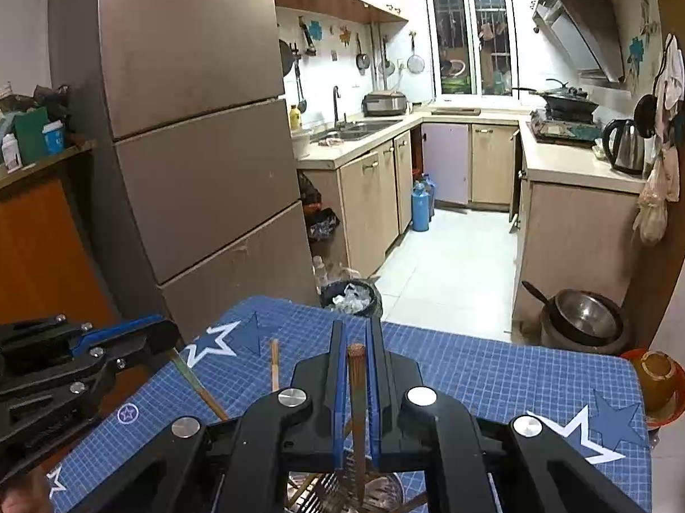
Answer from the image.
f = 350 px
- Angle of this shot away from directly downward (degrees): 63°
